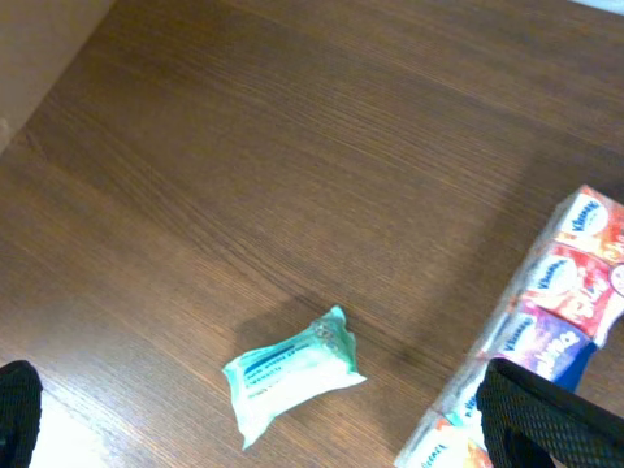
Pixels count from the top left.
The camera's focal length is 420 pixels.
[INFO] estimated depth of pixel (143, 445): 0.372 metres.
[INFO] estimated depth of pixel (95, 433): 0.379 metres.
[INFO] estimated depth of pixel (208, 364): 0.388 metres.
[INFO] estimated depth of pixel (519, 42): 0.456 metres.
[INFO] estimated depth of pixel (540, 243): 0.368 metres.
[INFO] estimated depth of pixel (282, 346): 0.357 metres.
